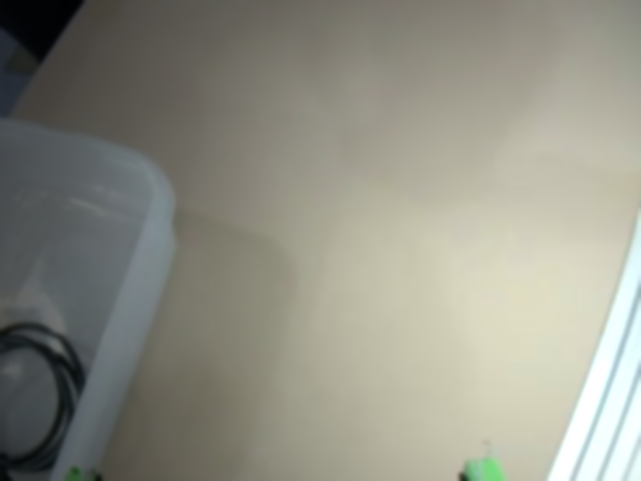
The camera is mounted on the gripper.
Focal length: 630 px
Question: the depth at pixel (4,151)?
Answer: 47.5 centimetres or so.

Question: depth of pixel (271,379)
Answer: Close to 49.7 centimetres.

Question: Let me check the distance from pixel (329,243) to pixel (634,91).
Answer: Roughly 35.3 centimetres.

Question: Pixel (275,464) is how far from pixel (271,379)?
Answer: approx 6.9 centimetres

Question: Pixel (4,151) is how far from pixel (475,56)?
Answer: Roughly 43.8 centimetres.

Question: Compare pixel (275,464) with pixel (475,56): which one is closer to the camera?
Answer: Pixel (275,464) is closer to the camera.

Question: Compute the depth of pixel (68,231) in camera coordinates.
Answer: About 53.4 centimetres from the camera.

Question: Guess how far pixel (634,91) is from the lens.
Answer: Looks like 57.6 centimetres.

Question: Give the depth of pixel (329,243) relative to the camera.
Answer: That's 53.1 centimetres.

